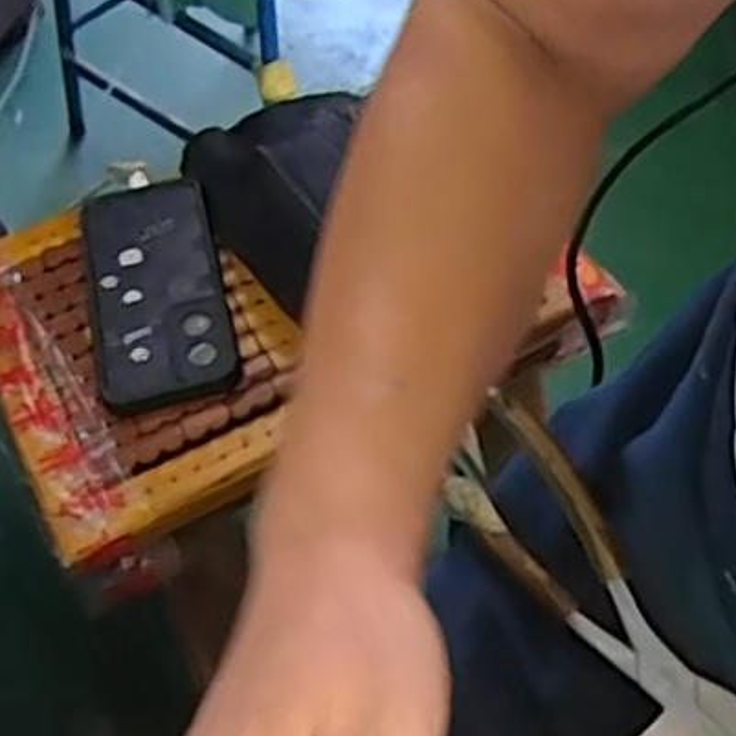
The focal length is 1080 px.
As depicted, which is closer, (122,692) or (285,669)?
(285,669)

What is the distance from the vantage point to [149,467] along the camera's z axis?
59.8cm

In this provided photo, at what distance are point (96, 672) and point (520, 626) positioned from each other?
0.720 m

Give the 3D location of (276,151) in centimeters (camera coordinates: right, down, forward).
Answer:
(-5.2, -12.3, 61.5)

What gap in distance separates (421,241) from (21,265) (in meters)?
0.409

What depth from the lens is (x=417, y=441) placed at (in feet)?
1.040

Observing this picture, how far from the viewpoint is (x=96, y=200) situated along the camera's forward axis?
708mm

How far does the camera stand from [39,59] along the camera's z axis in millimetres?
1463

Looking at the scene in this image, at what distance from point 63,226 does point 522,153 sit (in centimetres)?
42.6

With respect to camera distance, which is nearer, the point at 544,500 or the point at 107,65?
the point at 544,500

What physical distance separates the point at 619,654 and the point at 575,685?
2.0 centimetres

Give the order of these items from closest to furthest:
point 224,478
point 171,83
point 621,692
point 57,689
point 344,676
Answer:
1. point 344,676
2. point 621,692
3. point 224,478
4. point 57,689
5. point 171,83

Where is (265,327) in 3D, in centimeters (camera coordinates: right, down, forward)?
(-6.1, -2.4, 64.8)

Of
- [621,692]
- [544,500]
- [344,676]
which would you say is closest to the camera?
[344,676]

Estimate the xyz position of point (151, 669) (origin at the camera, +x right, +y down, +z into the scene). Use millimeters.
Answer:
(-201, 280, 1042)

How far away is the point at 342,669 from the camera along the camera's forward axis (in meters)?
0.270

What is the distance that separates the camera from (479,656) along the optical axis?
0.421 metres

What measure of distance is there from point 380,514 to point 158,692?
80.2cm

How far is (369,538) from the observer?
29.7cm

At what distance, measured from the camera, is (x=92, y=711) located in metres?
1.022

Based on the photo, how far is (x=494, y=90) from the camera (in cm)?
35.8

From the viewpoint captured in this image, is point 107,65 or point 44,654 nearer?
point 44,654

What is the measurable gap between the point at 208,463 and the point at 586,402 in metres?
0.222
